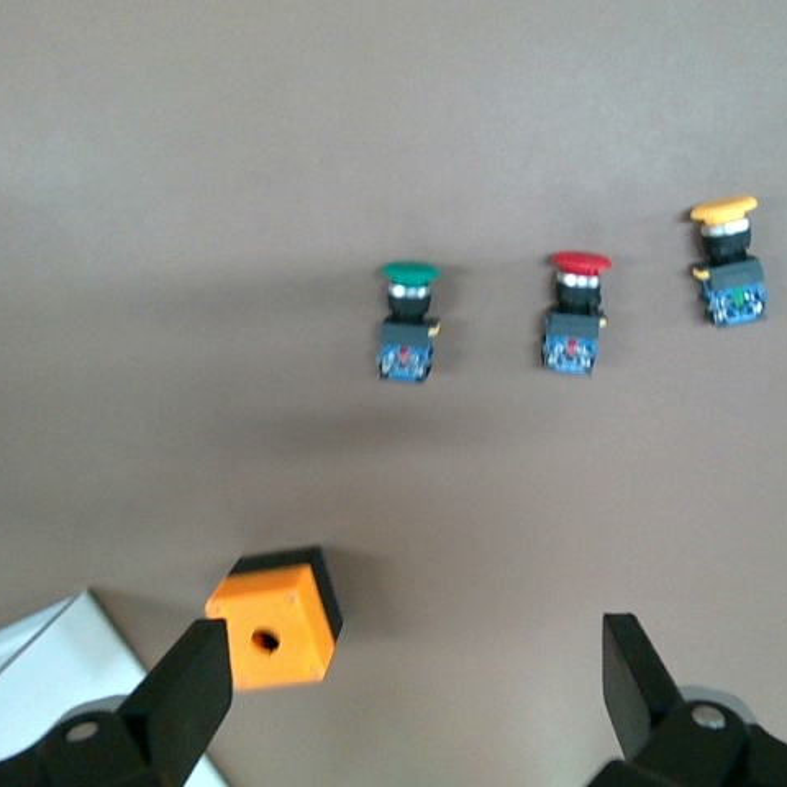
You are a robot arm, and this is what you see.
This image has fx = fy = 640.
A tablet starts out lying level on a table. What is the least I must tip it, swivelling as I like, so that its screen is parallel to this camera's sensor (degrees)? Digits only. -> 19
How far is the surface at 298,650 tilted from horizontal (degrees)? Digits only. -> 1
